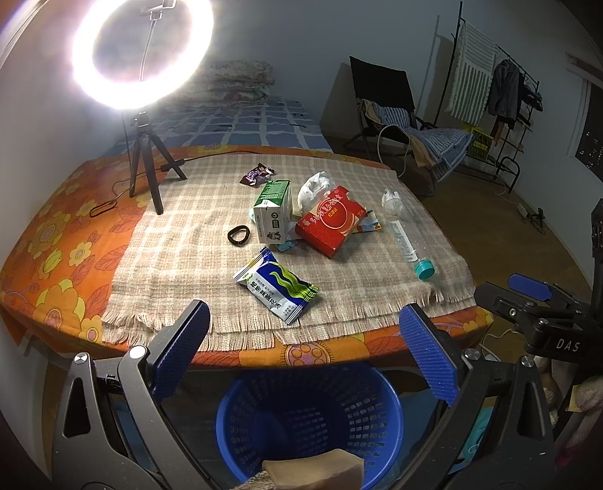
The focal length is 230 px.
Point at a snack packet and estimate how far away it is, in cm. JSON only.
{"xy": [285, 295], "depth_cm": 30.4}
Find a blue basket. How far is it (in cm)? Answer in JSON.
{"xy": [302, 412], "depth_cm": 42.6}
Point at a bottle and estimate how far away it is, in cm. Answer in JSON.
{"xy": [400, 225], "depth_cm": 47.6}
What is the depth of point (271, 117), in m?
1.126
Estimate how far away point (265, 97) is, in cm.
129.3
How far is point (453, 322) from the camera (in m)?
0.317
